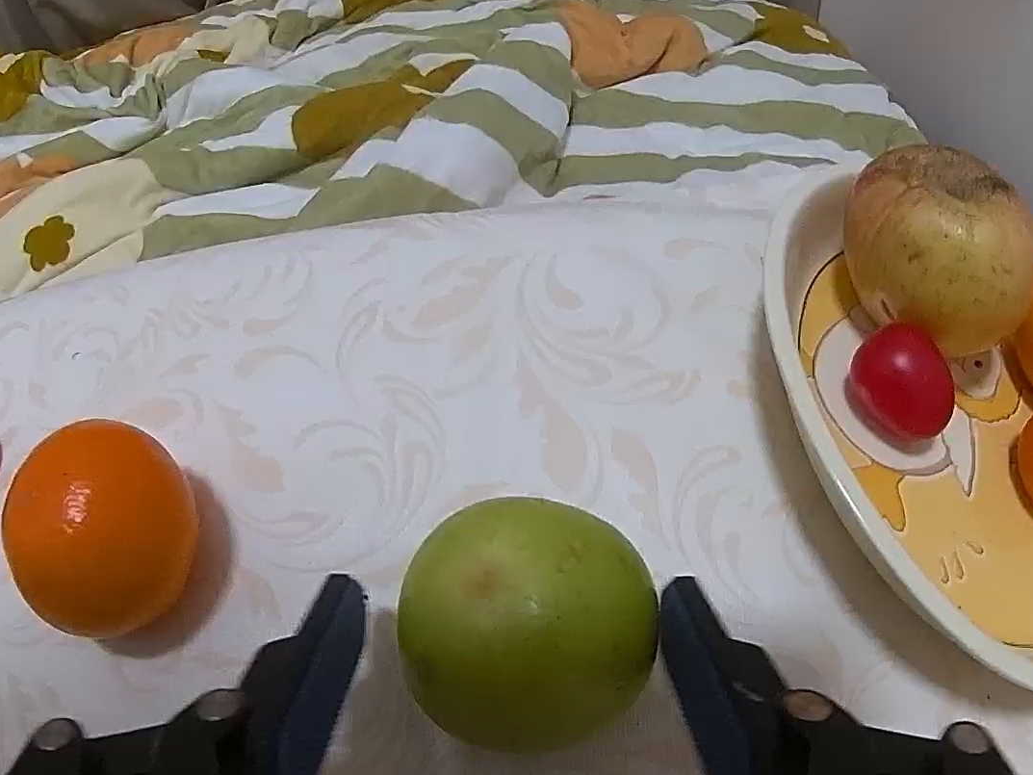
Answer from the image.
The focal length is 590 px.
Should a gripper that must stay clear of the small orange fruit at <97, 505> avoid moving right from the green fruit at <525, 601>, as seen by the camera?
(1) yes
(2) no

(2) no

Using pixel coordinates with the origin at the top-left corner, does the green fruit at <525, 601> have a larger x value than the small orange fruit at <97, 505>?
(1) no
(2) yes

(2) yes

